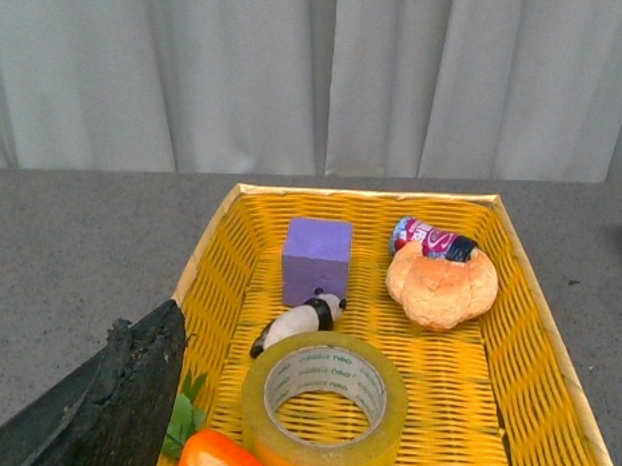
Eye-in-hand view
the basket seen at (505, 453) in-plane TCP correction: 100mm to the right; 267mm down
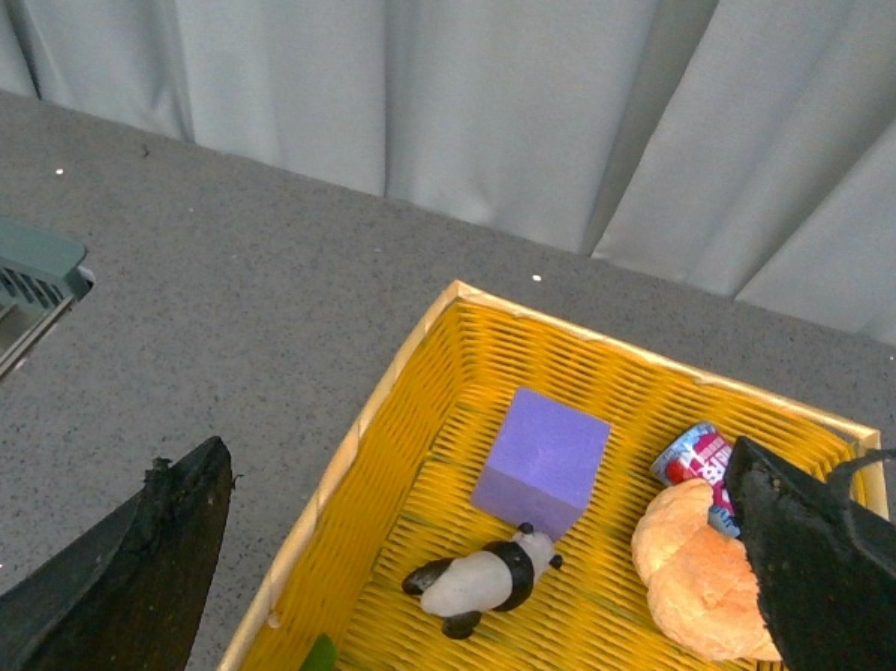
the basket seen at (388, 509) in-plane TCP correction: 26mm to the left; 196mm down
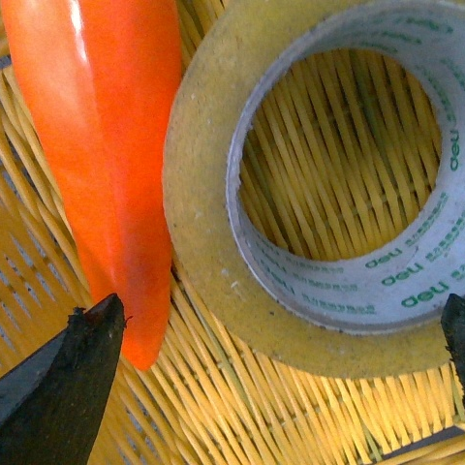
the basket weave seen at (215, 402) in-plane TCP correction: 22mm to the left; 79mm down
